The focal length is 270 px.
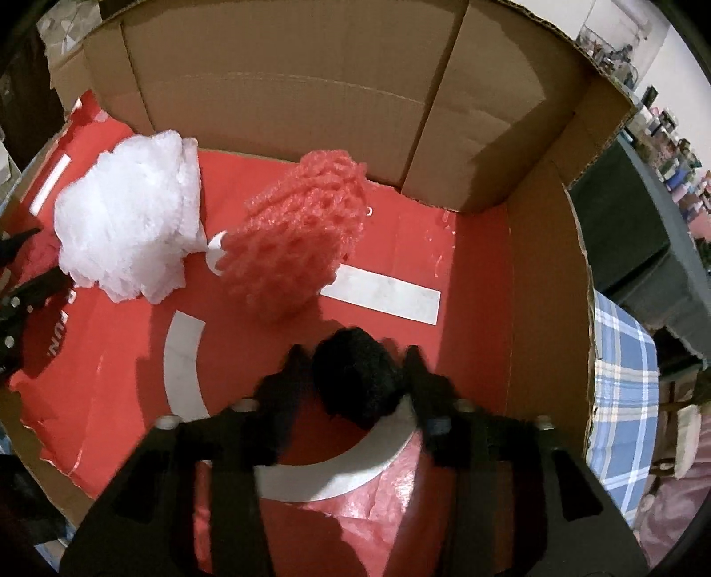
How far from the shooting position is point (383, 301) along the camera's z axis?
0.144m

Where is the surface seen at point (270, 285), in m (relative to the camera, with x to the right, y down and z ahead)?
(-0.033, 0.001, 0.108)

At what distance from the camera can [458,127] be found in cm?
11.7

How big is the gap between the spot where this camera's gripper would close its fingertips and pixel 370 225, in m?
0.077

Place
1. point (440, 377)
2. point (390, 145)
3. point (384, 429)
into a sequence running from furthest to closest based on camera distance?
point (390, 145) > point (384, 429) > point (440, 377)

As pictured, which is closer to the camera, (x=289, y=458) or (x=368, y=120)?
(x=289, y=458)

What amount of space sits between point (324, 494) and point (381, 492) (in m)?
0.027

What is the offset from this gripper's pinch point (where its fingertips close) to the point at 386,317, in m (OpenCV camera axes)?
(0.016, -0.019, 0.012)

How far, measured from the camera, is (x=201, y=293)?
130mm

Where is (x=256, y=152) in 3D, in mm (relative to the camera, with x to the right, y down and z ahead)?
(-68, -92, 170)

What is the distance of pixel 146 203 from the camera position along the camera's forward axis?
89mm

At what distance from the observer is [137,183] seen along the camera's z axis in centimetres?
8.5

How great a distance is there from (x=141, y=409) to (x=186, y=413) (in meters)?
0.030

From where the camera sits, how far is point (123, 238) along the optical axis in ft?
0.276

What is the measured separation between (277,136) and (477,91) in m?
0.122

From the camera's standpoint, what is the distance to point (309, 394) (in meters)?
0.120

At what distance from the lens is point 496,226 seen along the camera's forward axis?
14.8cm

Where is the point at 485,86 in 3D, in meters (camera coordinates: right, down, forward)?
(0.061, -0.091, 0.091)

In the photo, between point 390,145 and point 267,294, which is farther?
point 390,145

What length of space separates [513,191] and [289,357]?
15.3 centimetres

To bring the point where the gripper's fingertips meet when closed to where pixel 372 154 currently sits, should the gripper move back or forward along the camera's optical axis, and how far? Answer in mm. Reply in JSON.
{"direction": "forward", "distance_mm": 22}

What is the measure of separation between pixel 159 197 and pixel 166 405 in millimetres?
100

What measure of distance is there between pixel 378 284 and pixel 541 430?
107 mm

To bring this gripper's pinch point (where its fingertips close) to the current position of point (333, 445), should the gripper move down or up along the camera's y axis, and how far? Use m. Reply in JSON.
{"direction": "down", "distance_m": 0.039}

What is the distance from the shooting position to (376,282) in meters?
0.148

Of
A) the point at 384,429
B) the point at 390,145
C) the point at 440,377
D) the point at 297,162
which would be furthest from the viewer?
the point at 297,162

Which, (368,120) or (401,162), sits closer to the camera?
(368,120)
